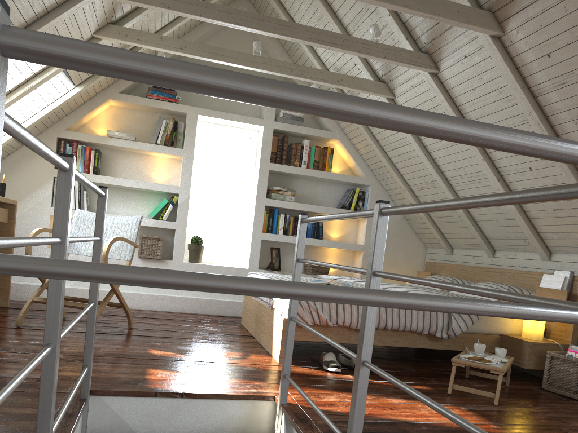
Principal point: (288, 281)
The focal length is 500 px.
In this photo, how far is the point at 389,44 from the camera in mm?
3305

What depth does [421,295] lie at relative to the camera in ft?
1.57

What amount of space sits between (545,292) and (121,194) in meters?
3.55

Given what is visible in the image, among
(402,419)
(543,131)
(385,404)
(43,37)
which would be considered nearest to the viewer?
(43,37)

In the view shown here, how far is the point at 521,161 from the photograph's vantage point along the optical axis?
3.07 meters

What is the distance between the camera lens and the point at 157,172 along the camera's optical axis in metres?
4.57

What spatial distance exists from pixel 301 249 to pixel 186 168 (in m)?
2.68

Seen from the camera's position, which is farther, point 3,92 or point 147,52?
point 147,52

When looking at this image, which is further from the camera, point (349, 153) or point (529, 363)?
point (349, 153)

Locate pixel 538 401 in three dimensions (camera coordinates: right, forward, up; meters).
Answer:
(1.35, 2.69, -0.65)

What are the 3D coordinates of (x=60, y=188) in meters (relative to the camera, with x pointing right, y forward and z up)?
(-0.53, 1.14, 0.21)

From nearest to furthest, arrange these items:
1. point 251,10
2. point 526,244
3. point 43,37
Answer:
point 43,37 < point 526,244 < point 251,10

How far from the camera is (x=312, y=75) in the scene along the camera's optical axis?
138 inches

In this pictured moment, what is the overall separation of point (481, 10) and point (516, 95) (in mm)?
485

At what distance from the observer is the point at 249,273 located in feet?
13.8

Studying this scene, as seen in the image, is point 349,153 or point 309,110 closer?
point 309,110

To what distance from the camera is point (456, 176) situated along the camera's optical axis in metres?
3.76

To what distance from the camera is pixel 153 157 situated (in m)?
4.55

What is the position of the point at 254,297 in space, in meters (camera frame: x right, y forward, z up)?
(-0.26, 3.79, -0.13)

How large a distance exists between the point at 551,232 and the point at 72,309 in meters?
3.58

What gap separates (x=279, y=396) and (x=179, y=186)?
9.26 ft

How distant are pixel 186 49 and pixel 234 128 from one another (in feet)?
4.74

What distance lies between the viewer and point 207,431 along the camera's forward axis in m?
2.19
